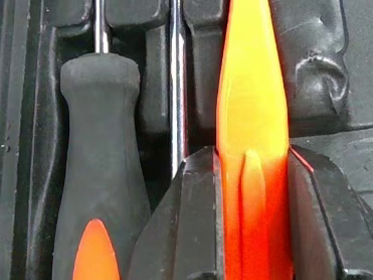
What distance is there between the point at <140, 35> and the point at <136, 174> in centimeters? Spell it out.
four centimetres

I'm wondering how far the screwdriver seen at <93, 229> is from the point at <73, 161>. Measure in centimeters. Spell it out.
two centimetres

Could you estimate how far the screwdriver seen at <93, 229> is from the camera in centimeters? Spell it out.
nine centimetres

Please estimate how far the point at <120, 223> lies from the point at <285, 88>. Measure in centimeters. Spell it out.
five centimetres

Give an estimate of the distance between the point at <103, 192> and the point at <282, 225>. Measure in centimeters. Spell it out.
four centimetres

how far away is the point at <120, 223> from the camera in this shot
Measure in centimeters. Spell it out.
nine centimetres

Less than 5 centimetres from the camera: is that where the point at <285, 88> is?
no

